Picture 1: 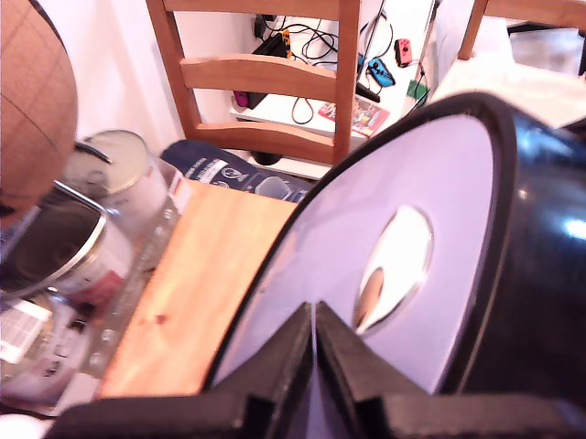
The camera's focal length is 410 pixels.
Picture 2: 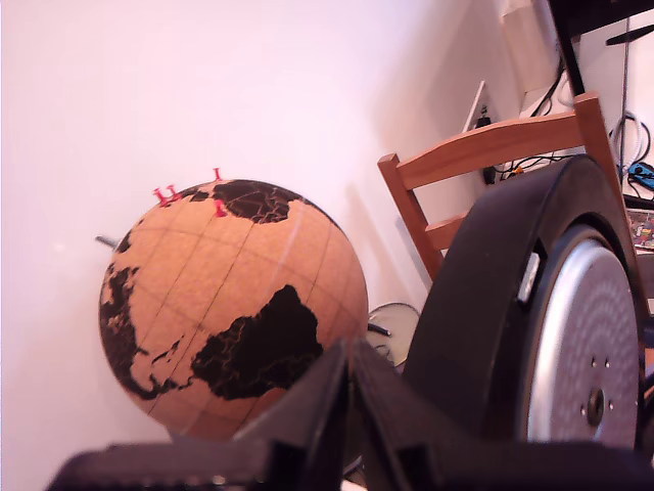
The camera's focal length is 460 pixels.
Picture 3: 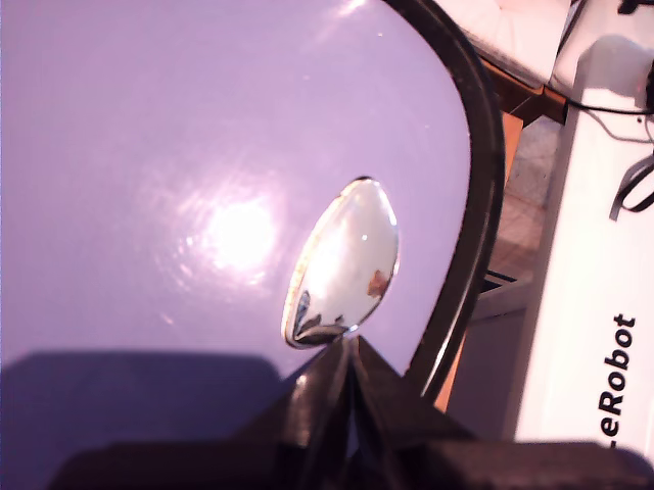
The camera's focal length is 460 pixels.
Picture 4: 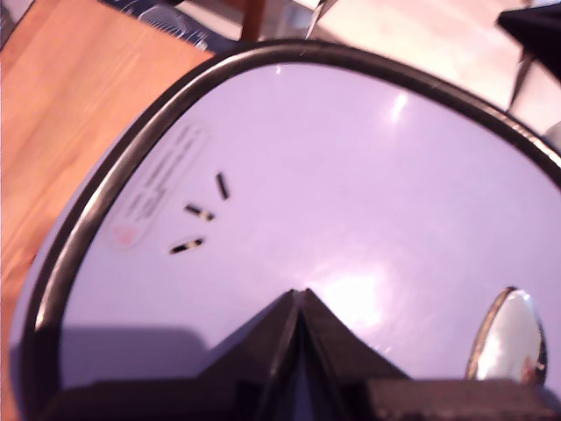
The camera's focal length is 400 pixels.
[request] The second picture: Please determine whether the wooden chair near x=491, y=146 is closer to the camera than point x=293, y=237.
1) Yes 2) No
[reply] 2
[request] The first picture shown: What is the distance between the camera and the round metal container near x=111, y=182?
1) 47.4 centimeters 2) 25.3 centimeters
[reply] 1
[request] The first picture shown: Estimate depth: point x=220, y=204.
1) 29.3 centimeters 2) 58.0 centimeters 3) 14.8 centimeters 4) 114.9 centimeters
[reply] 2
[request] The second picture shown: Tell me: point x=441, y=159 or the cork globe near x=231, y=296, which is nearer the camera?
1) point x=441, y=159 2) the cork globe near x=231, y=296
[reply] 2
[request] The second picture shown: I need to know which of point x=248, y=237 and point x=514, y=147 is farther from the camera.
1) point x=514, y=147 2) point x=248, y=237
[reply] 1
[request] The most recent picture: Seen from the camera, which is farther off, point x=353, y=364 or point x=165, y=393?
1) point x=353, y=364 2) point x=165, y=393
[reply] 1
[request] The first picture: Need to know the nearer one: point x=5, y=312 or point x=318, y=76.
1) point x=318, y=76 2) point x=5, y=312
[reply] 2
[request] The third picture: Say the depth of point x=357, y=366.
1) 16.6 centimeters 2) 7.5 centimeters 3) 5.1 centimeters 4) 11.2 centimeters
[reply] 4
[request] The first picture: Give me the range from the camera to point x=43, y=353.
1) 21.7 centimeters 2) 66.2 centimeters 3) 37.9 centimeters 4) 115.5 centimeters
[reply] 3
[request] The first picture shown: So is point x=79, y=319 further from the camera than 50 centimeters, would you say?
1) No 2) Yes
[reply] 1
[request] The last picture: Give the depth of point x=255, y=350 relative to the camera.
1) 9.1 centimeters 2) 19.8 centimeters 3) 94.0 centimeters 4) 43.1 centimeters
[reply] 1
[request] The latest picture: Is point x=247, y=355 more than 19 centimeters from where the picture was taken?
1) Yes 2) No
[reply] 2
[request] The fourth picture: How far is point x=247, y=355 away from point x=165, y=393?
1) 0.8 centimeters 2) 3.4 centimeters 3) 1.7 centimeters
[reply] 2
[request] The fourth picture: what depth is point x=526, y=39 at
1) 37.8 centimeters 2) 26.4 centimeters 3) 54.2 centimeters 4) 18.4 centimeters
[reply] 1
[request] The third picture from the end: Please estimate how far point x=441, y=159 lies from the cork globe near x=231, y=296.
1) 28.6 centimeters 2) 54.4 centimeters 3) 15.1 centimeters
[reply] 2
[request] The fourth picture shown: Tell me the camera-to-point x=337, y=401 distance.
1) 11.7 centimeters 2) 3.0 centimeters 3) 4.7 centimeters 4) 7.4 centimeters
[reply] 4
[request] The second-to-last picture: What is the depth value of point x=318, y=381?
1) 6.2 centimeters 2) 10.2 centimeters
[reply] 2
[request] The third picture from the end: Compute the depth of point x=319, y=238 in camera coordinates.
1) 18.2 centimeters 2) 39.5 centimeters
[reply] 2
